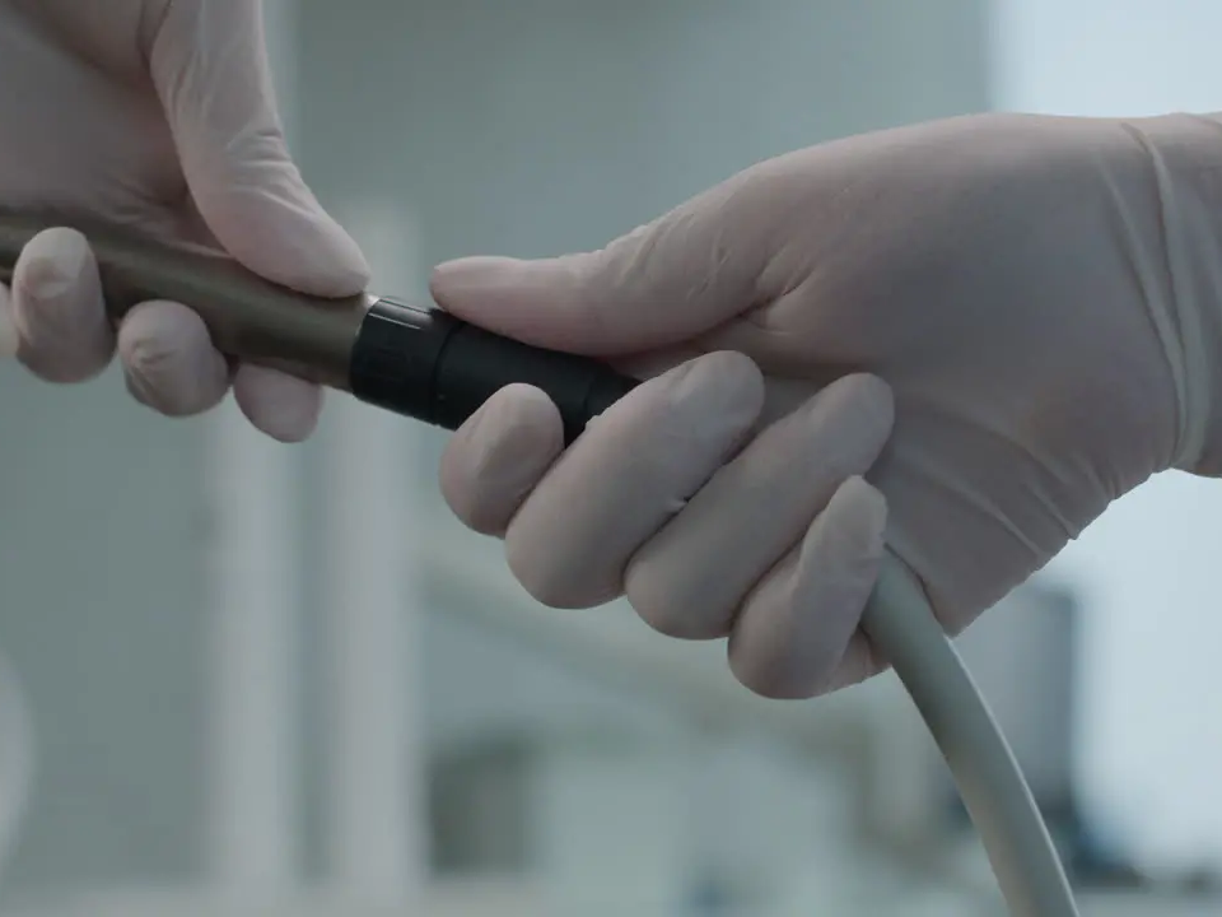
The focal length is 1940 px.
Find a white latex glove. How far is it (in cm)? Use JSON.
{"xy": [909, 361], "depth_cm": 32.1}
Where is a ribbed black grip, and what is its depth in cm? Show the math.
Pixel: (465, 369)
Opposite edges: (351, 349), (632, 389)
Span in pixels = sqrt((632 - 351)**2 + (389 - 349)**2) = 284 px
Physical span ~ 4.6 cm
Depth = focal length * physical span / span in pixels = 1940 * 4.6 / 284 = 31.4 cm
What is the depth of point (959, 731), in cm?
28.7
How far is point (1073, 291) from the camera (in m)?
0.32
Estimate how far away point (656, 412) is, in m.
0.30
